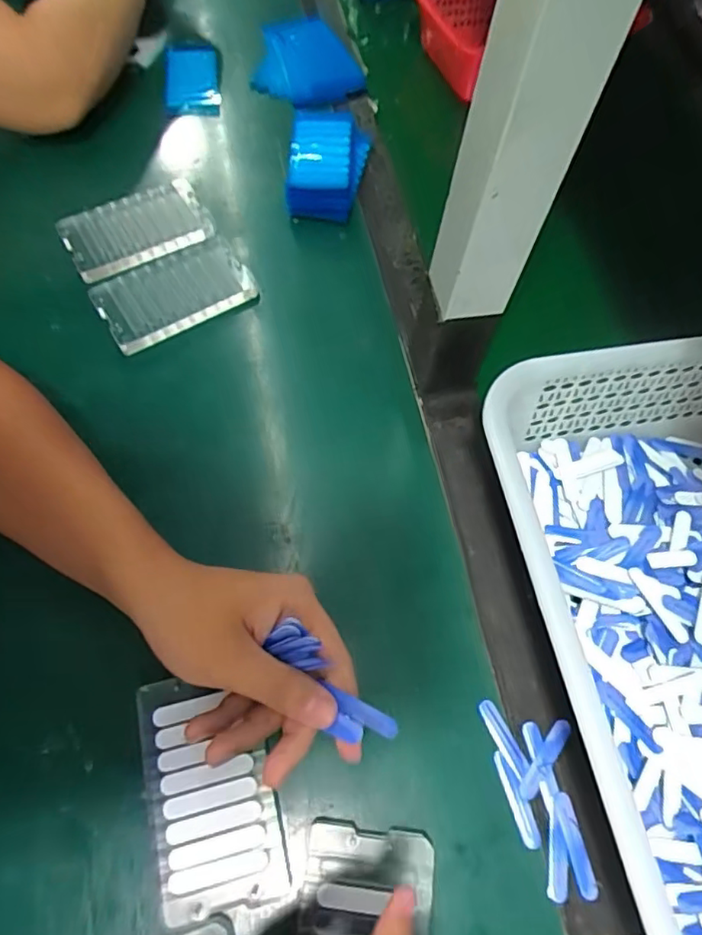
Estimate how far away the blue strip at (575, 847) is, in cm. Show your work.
Edge pixels: (563, 791), (563, 901)
True size ~ 6.1 cm
Apparent size = 901 - 791 = 110 px
Focal length ~ 580 px
Distance = focal length * true size / apparent size = 580 * 6.1 / 110 = 32.2 cm
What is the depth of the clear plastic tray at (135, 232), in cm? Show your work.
Edge pixels: (71, 257), (202, 205)
True size ~ 12.2 cm
Apparent size = sqrt((202 - 71)**2 + (257 - 205)**2) = 141 px
Distance = focal length * true size / apparent size = 580 * 12.2 / 141 = 50.2 cm
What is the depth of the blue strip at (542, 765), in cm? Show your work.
Edge pixels: (533, 723), (530, 802)
True size ~ 4.6 cm
Apparent size = sqrt((533 - 530)**2 + (802 - 723)**2) = 79 px
Distance = focal length * true size / apparent size = 580 * 4.6 / 79 = 33.8 cm
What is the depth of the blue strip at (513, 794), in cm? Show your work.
Edge pixels: (500, 752), (535, 850)
True size ~ 6.0 cm
Apparent size = sqrt((535 - 500)**2 + (850 - 752)**2) = 104 px
Distance = focal length * true size / apparent size = 580 * 6.0 / 104 = 33.5 cm
